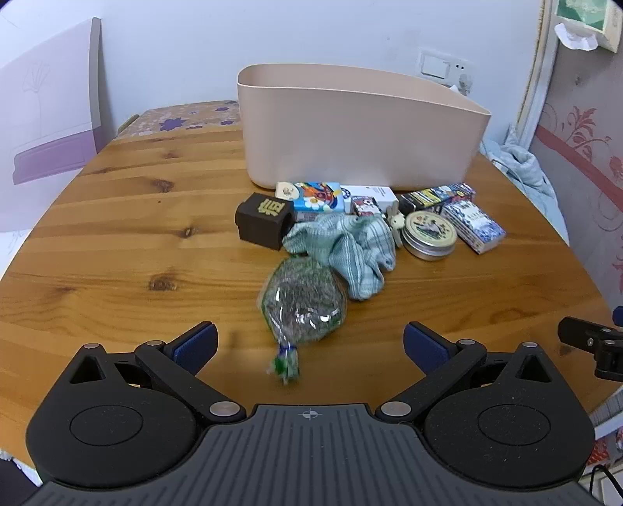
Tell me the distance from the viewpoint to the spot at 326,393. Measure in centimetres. Approximately 16.1cm.
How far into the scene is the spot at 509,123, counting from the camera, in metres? Approximately 0.675m.
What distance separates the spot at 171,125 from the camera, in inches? Approximately 18.7in.
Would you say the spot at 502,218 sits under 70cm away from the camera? Yes.
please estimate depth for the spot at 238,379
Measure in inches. Approximately 6.4in.
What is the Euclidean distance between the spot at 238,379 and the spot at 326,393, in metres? Approximately 0.054m.
